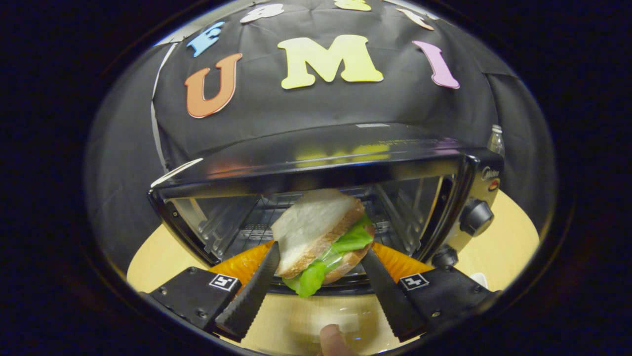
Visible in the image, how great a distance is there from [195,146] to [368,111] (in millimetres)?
700

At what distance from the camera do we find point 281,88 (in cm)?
43.6

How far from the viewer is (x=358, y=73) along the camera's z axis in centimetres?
41.5

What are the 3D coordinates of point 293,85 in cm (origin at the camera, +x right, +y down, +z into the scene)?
(-7.8, -35.8, 43.0)

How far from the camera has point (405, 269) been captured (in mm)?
81

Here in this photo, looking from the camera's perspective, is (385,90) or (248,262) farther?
(385,90)

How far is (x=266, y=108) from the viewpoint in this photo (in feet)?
1.518

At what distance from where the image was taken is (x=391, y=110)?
1.502ft

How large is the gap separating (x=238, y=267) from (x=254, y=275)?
0.016m

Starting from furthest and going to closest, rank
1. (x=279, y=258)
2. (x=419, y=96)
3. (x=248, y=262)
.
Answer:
(x=419, y=96)
(x=279, y=258)
(x=248, y=262)

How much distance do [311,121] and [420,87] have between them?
0.456 meters

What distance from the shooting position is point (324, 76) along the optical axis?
0.425m

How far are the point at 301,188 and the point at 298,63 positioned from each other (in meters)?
0.559

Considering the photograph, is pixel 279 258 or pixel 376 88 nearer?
pixel 279 258

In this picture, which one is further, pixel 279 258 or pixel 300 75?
pixel 300 75

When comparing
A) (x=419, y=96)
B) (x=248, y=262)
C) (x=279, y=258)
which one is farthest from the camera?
(x=419, y=96)

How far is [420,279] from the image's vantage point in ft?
0.193

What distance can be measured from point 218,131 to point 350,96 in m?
0.499

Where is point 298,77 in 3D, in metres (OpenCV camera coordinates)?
(-0.063, -0.390, 0.421)

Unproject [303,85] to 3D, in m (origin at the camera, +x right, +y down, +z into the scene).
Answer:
(-0.046, -0.358, 0.433)

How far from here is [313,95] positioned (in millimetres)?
455

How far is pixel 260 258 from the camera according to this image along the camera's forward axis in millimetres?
109

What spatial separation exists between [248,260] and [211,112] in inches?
25.15
